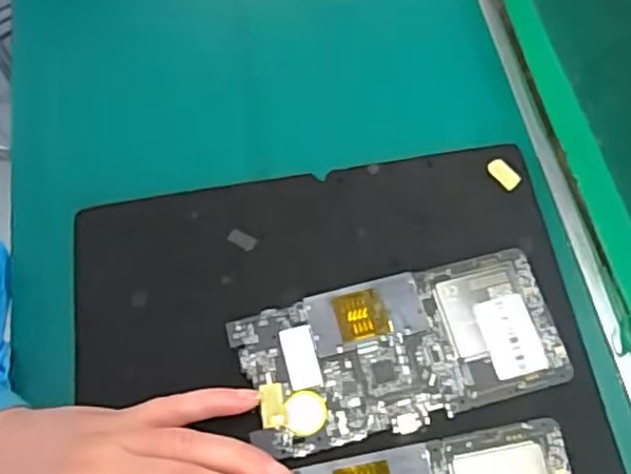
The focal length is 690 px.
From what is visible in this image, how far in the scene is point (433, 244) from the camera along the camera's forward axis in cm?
36.3

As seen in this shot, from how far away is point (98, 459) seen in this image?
28.1 cm

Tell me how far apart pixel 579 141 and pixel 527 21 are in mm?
88

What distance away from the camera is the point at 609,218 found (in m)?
0.363

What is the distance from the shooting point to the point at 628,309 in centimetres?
34.5

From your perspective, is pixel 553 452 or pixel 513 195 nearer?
pixel 553 452

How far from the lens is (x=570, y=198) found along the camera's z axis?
0.376m

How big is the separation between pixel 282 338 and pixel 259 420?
40 millimetres

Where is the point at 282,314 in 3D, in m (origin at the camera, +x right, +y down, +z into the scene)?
(-0.016, 0.039, 0.343)

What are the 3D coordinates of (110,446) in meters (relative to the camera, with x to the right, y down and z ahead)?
(-0.084, 0.086, 0.288)

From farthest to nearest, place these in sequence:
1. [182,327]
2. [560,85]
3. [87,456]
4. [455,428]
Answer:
[560,85] → [182,327] → [455,428] → [87,456]

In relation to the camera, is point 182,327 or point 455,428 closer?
point 455,428

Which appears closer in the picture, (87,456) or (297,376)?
(87,456)

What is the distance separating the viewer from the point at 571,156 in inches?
14.97

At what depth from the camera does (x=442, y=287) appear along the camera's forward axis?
1.134 feet

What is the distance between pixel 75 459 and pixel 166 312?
0.313ft

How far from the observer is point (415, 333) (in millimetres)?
337

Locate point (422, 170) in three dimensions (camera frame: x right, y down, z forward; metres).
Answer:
(0.060, -0.038, 0.383)

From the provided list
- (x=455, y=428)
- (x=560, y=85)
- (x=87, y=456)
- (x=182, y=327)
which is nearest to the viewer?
(x=87, y=456)

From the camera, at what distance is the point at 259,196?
0.379 metres

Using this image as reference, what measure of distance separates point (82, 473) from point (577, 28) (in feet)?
1.178

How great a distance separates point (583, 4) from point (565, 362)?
0.226m

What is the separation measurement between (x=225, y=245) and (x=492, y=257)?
0.460 ft
